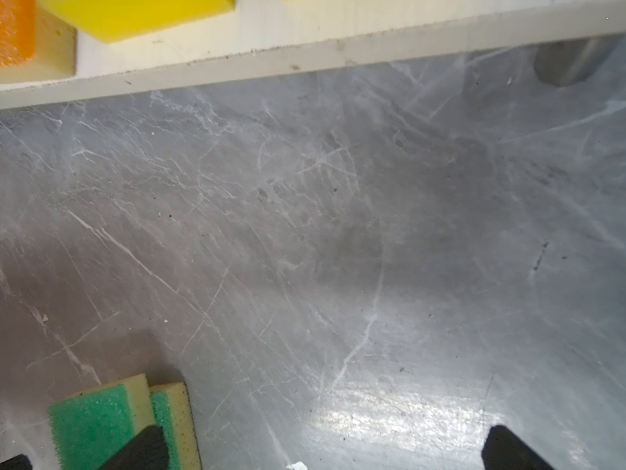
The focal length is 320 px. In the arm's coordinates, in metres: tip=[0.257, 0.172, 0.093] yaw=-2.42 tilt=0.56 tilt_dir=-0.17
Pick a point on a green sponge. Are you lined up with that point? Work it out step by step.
Green sponge: at (169, 398)
Spot straight below the gripper: (381, 355)
Gap right in the picture ≈ -0.136 m
Gap up in the picture ≈ -0.038 m
Picture right, in the arm's axes = (cos(yaw), sin(yaw)) = (cos(-2.42), sin(-2.42)) = (-0.751, -0.661)
Picture up, in the arm's axes = (-sin(yaw), cos(yaw)) = (0.661, -0.751)
Move = gap right × picture right + gap up × picture up = -0.136 × (-0.751, -0.661) + (-0.038) × (0.661, -0.751) = (0.077, 0.118) m
Target = tip + move = (0.257, 0.172) + (0.077, 0.118) = (0.334, 0.290) m
Distance to move = √(0.077² + 0.118²) = 0.141 m
Lined up (within 0.02 m)? 0.141 ≥ 0.02, so no
